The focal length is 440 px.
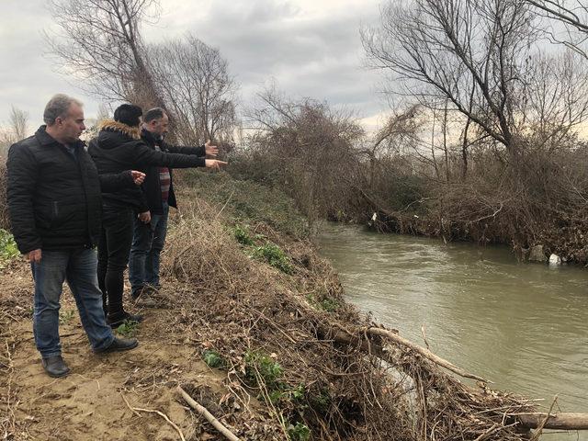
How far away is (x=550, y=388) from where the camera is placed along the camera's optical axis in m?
5.73

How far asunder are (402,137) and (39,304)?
748 inches

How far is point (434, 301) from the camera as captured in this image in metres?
9.41

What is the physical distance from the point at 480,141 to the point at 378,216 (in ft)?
17.8

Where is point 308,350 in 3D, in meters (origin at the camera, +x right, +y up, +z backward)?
(0.14, -1.24, -4.23)

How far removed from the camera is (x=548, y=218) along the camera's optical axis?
13.3 meters

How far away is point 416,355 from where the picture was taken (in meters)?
3.98

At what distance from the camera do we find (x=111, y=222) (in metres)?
3.96

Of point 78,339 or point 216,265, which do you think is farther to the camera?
point 216,265

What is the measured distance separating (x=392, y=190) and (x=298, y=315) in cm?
1620

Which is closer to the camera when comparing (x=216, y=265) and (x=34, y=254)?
(x=34, y=254)

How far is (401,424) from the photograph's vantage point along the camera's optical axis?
3.68m

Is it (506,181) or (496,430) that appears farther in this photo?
(506,181)

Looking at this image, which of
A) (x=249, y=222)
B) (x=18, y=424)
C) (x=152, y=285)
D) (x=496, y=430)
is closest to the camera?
(x=18, y=424)

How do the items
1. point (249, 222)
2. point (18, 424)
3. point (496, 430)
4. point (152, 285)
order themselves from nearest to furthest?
point (18, 424), point (496, 430), point (152, 285), point (249, 222)

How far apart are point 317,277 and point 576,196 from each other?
8801mm

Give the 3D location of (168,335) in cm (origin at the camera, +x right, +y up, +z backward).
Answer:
(-115, -106, -405)

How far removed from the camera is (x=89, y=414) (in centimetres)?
298

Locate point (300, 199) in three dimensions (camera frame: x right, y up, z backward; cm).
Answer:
(24, 73, -1552)

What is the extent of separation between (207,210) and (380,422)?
6.50 metres

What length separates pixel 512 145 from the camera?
47.4ft

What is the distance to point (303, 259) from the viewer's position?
33.1 feet

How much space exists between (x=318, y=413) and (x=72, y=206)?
2.62 m
